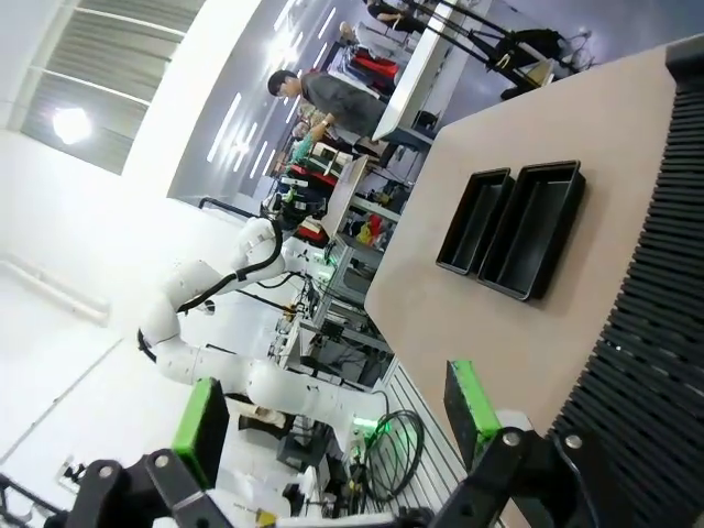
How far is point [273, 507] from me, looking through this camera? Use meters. Roughly 1.004 m from the viewpoint.
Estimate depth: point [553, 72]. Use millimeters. About 1883 mm from the camera.
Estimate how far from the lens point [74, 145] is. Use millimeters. Maybe 3742 mm.
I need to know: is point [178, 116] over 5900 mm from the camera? No
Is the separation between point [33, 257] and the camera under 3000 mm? No
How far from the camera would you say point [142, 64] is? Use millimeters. About 3725 mm.
